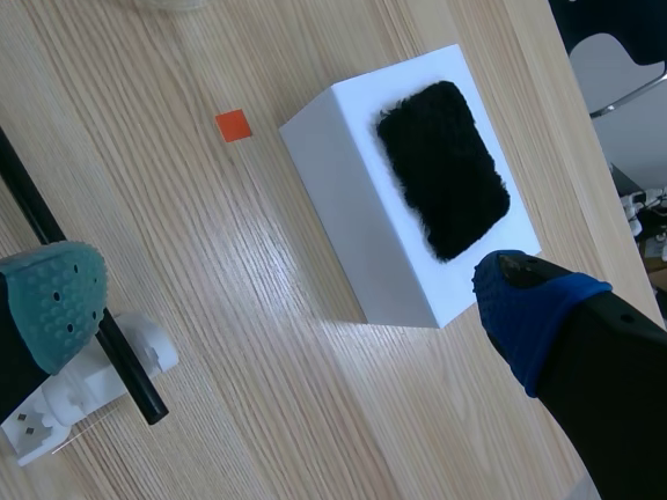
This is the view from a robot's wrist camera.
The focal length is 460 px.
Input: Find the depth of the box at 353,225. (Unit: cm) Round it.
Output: Approximately 29 cm.
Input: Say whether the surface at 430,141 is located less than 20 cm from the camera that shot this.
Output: No.
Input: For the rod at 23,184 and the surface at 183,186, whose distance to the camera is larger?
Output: The surface at 183,186.
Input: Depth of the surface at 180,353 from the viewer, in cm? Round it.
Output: Approximately 27 cm.
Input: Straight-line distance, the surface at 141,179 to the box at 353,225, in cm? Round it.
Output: Approximately 13 cm.
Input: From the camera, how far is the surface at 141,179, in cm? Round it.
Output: Approximately 27 cm.
